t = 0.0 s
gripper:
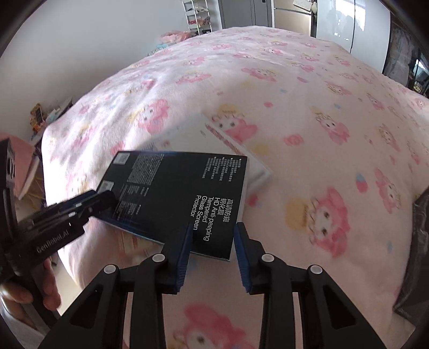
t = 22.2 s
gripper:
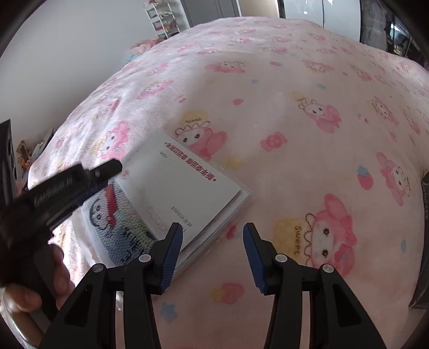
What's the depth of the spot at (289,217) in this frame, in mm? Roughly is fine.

141 mm

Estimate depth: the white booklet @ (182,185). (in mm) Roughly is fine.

167 mm

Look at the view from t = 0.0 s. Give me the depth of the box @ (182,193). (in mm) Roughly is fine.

141 mm

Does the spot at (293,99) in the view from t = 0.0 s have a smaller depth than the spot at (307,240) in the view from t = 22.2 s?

Nope

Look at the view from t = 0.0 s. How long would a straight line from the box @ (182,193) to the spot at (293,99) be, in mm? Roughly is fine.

288 mm

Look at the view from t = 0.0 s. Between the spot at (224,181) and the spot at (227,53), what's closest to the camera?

The spot at (224,181)

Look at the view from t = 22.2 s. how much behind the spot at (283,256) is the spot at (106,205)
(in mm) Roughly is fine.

99 mm

